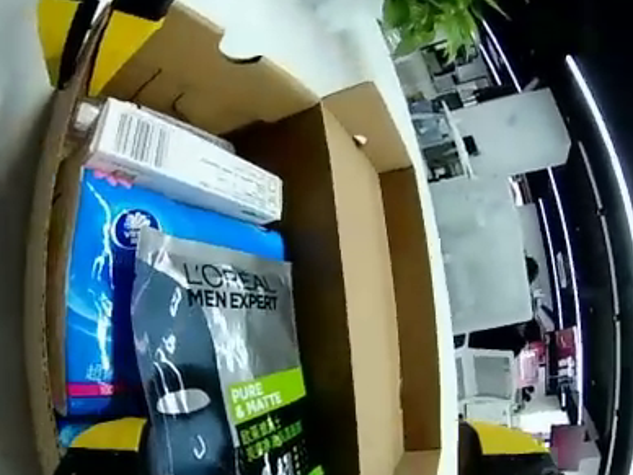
> Is point (x=330, y=0) at less than 100 cm from the camera? Answer in JSON.
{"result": true}
> what is distance of point (x=548, y=252) to the camera
I need it in cm. Answer in JSON.
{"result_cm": 407.0}
> Roughly how far is point (x=315, y=462) from point (x=548, y=252) in the actual scene? I need it in cm. Answer in JSON.
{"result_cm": 509.6}
> Which is the more faraway one, point (x=74, y=201) or point (x=385, y=379)? Answer in JSON.
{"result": "point (x=385, y=379)"}
> Give the depth of point (x=103, y=98) relative to the camera. I need it in cm. Answer in JSON.
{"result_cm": 16.9}
> Tell me the distance from the camera to point (x=338, y=431). I need it in cm. Answer in JSON.
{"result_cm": 18.1}
> How far does the camera sit from point (x=315, y=462)? I need it in cm. Answer in JSON.
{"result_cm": 17.2}
